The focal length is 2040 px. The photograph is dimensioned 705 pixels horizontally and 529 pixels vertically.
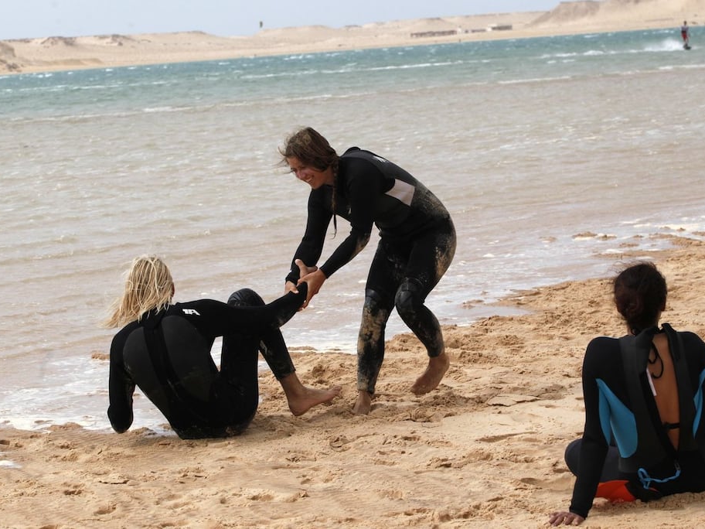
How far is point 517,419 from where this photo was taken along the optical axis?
9.68 meters

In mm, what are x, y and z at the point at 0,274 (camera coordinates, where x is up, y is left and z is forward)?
(-92, 3097, 17996)

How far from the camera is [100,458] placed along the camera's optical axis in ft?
31.2

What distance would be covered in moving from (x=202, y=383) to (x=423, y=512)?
2254mm

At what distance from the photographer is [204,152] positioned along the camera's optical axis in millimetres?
36146

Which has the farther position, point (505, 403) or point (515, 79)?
point (515, 79)

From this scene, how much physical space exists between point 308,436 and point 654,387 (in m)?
3.31

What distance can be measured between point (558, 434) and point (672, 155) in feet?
65.2

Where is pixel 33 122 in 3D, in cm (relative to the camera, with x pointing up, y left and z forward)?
(423, 951, 6099)

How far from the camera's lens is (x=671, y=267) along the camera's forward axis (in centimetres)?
1541

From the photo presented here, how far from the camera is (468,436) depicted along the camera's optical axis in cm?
932

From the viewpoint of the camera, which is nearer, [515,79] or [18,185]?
[18,185]

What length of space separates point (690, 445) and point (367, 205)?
3.17 meters

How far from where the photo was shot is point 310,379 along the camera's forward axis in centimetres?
1175

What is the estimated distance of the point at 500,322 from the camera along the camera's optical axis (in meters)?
13.4

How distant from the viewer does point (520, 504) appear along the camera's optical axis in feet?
24.5

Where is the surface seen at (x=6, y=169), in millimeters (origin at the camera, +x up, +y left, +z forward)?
(1598, 5836, 34516)

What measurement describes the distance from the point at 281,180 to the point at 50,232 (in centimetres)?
624

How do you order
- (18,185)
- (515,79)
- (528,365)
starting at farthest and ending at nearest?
(515,79) → (18,185) → (528,365)

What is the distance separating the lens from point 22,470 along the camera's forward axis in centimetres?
926

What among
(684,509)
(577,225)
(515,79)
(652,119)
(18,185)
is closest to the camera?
(684,509)

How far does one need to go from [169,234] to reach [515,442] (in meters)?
12.3

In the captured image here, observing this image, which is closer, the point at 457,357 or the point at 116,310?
the point at 116,310
